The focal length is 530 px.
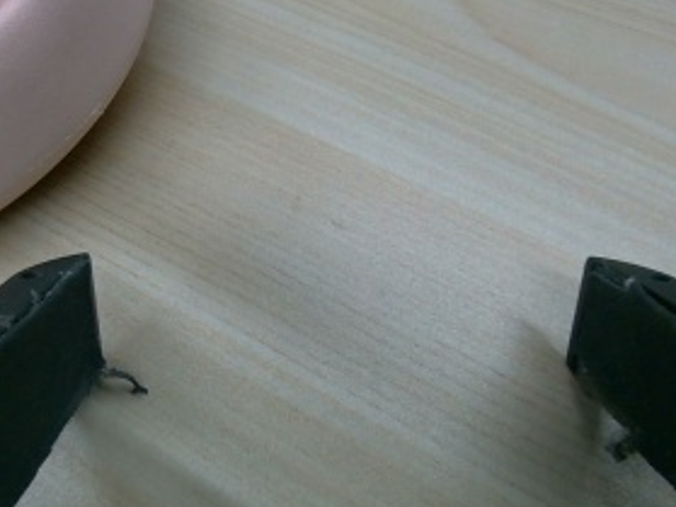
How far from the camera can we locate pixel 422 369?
11.0 centimetres

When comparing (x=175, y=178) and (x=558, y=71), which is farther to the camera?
(x=558, y=71)

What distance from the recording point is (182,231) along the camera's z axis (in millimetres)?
119

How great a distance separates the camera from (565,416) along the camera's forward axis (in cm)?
10.8

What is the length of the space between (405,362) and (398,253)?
0.025 meters

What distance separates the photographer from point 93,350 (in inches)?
3.30

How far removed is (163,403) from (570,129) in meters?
0.119

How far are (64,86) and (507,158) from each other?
105 mm

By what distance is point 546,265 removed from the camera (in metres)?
0.123

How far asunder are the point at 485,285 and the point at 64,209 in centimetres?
9.9

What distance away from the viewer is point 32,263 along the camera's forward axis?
0.112m

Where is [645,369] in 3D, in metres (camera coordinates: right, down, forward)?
(0.043, 0.016, 0.079)

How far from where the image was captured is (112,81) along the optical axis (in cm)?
11.7

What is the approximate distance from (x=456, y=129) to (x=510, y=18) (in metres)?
0.044

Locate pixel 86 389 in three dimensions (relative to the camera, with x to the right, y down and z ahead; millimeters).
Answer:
(-41, 22, 82)

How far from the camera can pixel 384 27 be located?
0.497 feet

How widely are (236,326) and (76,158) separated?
0.061 m

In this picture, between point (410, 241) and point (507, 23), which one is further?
point (507, 23)

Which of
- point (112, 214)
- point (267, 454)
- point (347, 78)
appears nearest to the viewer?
point (267, 454)

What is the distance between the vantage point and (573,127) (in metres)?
0.141

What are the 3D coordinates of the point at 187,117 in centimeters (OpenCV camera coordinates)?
(-3.9, -3.5, 13.4)

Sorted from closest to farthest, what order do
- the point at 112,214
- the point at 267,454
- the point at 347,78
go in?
the point at 267,454 < the point at 112,214 < the point at 347,78

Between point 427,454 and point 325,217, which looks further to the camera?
point 325,217
